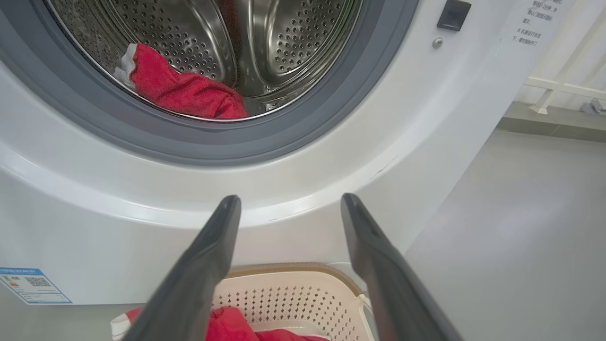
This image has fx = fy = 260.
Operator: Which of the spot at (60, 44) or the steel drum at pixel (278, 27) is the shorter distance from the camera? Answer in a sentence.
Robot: It's the spot at (60, 44).
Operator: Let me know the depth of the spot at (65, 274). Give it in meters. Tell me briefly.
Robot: Roughly 0.317 metres.
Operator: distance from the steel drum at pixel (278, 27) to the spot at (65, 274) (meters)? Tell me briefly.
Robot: approx 0.502 metres
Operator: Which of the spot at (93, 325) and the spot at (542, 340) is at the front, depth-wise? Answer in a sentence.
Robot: The nearer one is the spot at (93, 325).
